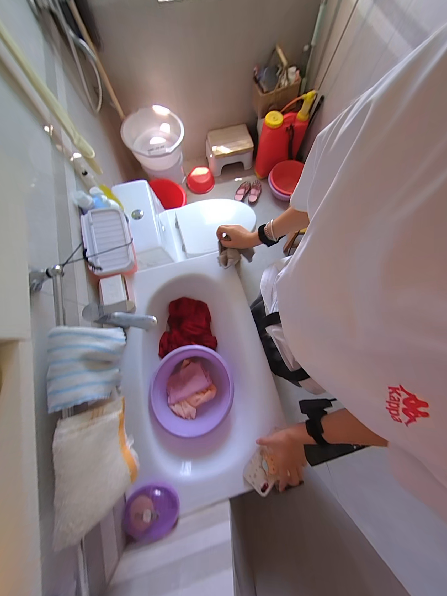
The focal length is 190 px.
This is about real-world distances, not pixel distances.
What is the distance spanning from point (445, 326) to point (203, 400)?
62.0cm

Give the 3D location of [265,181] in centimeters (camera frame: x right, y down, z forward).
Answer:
(38.7, -108.5, 176.3)

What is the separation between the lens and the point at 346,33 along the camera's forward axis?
1.07 m

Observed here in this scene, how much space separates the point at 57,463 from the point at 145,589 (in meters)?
0.30

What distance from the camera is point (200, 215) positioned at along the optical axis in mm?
1230

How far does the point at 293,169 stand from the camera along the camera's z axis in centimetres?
163.4

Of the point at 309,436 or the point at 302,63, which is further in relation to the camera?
the point at 302,63

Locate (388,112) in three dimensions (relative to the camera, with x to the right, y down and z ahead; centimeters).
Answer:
(13.8, -15.5, 15.8)

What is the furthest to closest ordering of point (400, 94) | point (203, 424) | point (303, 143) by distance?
point (303, 143), point (203, 424), point (400, 94)

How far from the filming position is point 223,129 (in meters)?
1.60

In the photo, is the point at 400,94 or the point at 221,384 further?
the point at 221,384

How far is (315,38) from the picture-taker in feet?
4.01

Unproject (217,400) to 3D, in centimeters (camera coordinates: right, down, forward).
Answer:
(-1.9, 34.0, 62.9)

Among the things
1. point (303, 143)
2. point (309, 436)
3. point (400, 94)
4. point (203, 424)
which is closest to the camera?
point (400, 94)

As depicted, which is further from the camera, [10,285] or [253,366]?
[10,285]

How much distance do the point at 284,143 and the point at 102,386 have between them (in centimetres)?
197.8

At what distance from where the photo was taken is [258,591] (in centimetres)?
50.0

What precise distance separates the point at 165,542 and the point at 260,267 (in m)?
1.40

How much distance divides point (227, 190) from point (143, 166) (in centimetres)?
75.9

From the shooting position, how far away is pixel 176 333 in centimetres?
68.1

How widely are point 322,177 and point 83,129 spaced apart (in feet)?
4.81

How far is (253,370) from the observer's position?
0.68 metres

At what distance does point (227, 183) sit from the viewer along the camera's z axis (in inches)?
70.16
